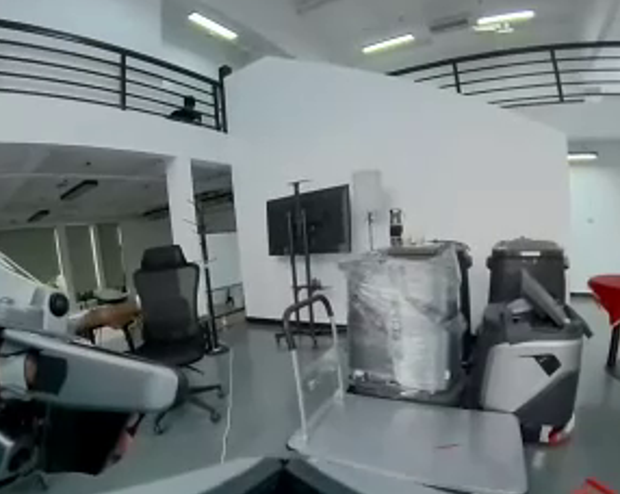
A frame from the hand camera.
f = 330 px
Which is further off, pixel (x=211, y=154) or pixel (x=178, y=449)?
It's pixel (x=211, y=154).

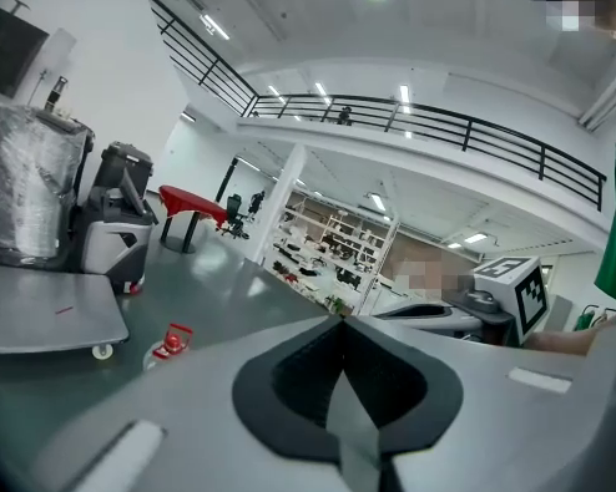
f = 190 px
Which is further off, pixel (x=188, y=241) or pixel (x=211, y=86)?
It's pixel (x=211, y=86).

